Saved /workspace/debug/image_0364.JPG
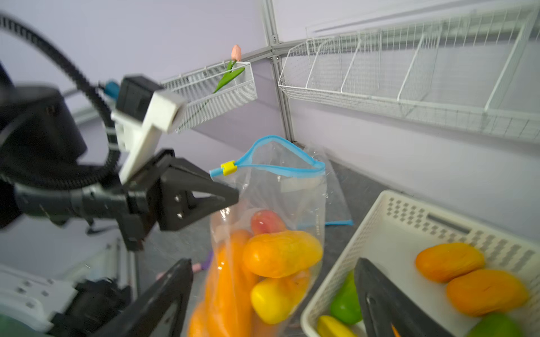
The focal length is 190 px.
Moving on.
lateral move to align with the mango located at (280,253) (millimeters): 9 right
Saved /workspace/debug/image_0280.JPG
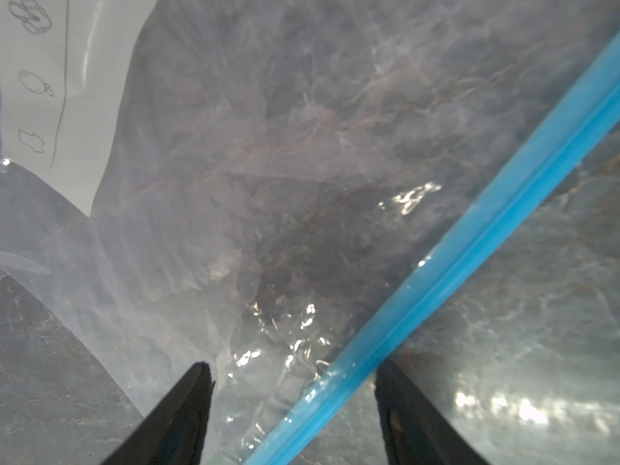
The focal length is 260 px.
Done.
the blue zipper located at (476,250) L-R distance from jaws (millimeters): 57 right
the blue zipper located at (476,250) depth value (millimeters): 79
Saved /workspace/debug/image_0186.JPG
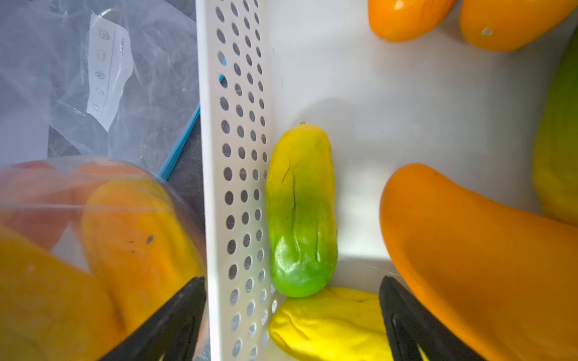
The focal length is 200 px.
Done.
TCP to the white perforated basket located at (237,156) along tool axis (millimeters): 67
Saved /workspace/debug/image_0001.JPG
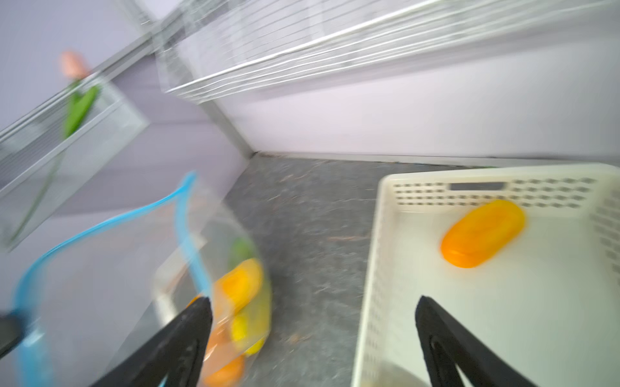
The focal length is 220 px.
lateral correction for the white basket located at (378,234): right
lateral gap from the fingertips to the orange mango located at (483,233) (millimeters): 218 right
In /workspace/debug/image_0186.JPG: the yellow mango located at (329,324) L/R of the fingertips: right
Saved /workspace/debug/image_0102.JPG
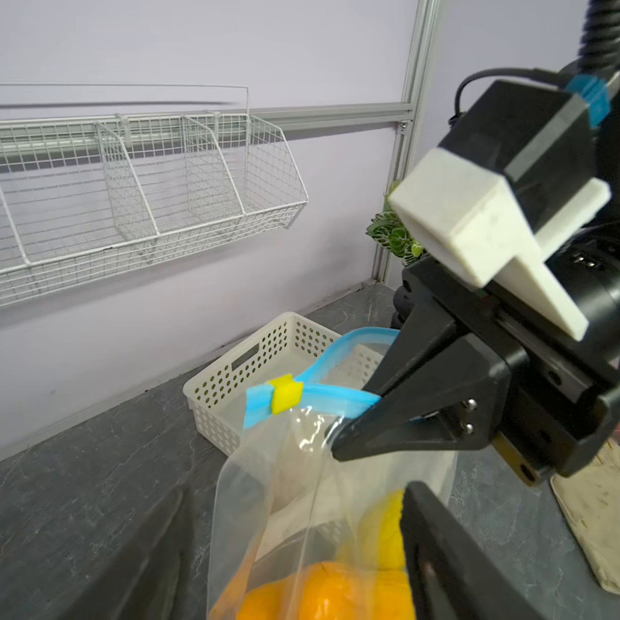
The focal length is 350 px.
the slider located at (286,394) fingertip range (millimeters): 45
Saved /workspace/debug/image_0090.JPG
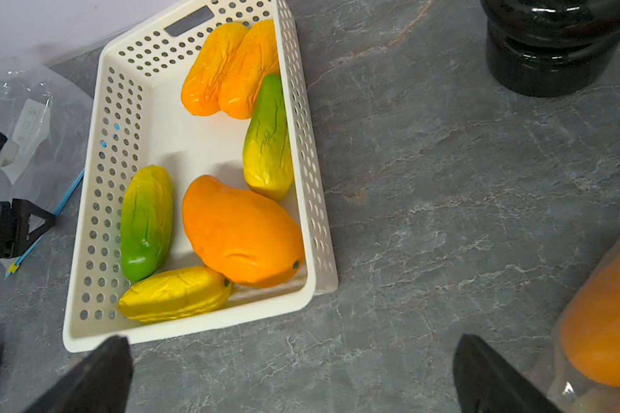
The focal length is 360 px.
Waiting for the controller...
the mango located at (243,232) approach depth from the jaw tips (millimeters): 179
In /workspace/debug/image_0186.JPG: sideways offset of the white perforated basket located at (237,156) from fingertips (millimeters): 37 left
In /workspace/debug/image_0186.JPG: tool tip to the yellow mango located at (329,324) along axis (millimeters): 15
